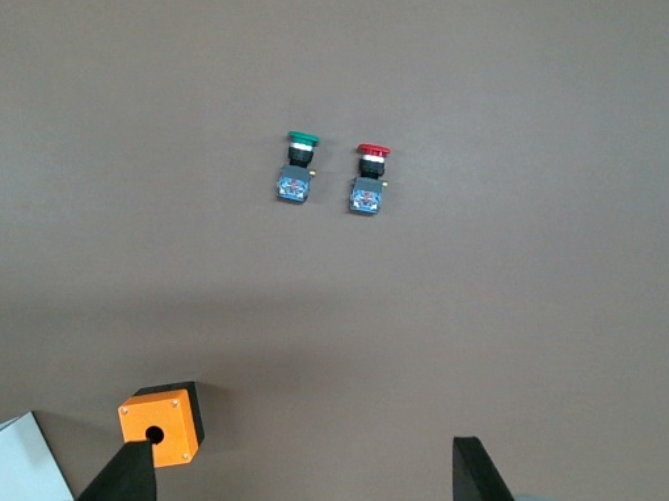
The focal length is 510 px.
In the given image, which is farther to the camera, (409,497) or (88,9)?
(409,497)

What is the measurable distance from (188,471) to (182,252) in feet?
0.93

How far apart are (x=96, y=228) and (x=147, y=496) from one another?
1.782 ft

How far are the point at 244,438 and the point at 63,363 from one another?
9.77 inches

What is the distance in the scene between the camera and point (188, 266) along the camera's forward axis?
24.63 inches

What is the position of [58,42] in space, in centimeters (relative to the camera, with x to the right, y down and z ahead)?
(-32.7, -24.7, 60.5)

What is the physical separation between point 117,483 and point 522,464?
63.4 centimetres

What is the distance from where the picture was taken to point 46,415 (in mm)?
643

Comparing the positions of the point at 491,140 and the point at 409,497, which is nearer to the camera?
the point at 491,140

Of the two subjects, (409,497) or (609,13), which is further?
(409,497)

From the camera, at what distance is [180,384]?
0.63 m

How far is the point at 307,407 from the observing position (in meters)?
0.64

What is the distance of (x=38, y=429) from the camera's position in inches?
25.17

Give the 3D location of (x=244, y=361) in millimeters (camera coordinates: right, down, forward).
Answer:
(-113, 139, 634)

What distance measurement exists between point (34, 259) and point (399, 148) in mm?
469

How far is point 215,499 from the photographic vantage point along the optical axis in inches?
25.61

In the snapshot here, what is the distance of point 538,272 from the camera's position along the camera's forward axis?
61.9cm

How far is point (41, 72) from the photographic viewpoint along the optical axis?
23.94 inches

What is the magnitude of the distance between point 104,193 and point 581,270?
59.2 centimetres

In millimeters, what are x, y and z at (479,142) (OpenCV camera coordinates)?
(173, -129, 607)

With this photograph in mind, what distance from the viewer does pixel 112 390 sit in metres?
0.64
